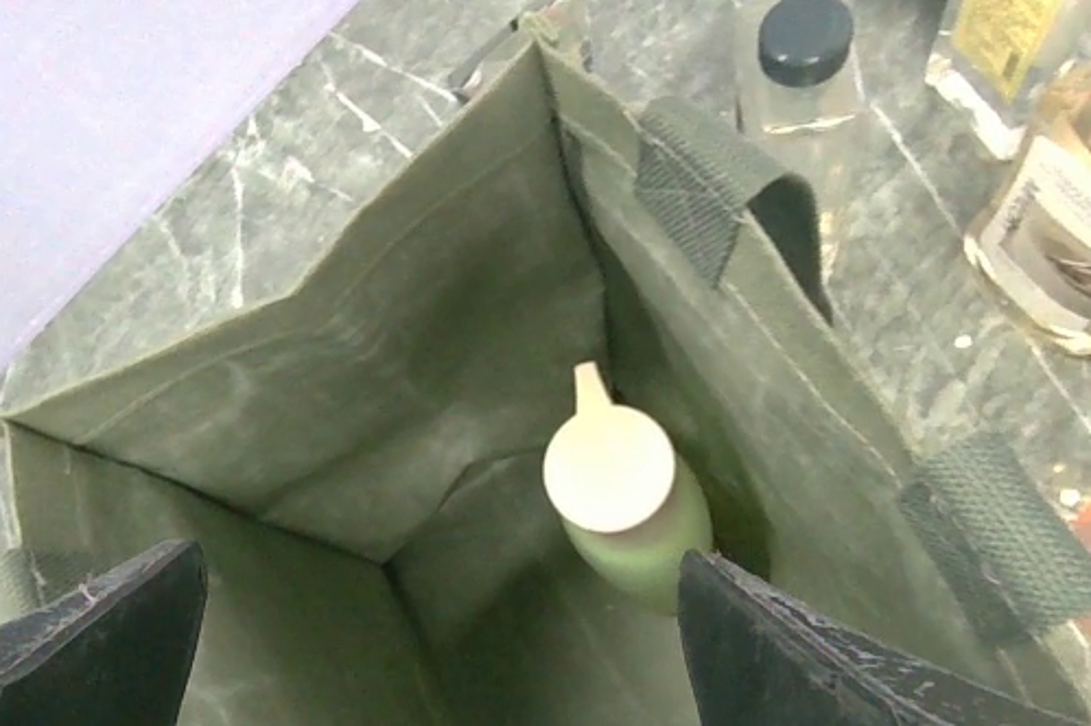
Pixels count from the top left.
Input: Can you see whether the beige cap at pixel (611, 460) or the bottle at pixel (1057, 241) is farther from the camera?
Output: The bottle.
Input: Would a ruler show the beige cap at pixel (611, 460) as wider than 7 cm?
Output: No.
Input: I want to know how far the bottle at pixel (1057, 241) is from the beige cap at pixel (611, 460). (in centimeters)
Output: About 24.0 cm.
